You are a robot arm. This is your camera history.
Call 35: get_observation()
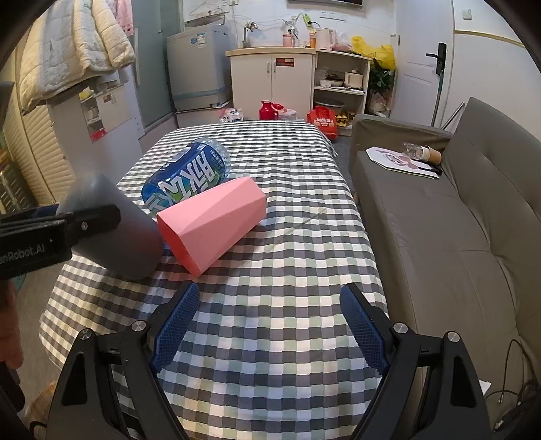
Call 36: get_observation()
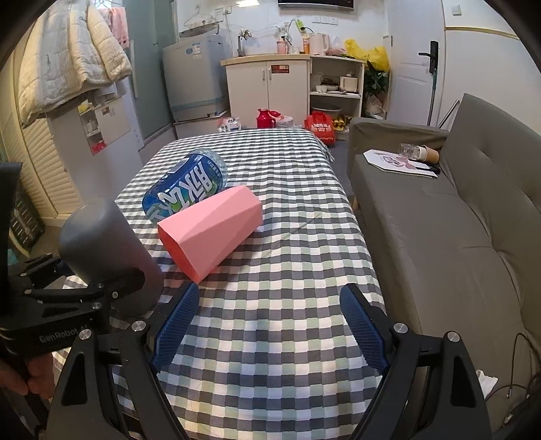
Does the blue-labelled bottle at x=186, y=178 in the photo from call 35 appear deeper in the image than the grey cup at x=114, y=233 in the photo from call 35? yep
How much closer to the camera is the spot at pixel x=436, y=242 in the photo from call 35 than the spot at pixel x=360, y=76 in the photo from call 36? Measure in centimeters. 92.1 centimetres
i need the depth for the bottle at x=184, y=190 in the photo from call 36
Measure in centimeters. 21.0 centimetres
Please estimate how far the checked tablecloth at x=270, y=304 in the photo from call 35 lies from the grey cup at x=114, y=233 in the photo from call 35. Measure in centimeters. 13.6 centimetres
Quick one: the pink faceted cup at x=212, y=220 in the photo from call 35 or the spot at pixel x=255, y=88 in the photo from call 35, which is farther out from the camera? the spot at pixel x=255, y=88 in the photo from call 35
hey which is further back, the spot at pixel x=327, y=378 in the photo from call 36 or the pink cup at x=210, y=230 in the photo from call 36 the pink cup at x=210, y=230 in the photo from call 36
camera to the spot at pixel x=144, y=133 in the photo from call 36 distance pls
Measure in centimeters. 136.2 centimetres
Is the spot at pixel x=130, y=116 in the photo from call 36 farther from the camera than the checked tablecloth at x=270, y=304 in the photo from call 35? yep
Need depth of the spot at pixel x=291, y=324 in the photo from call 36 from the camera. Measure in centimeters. 15.6 centimetres
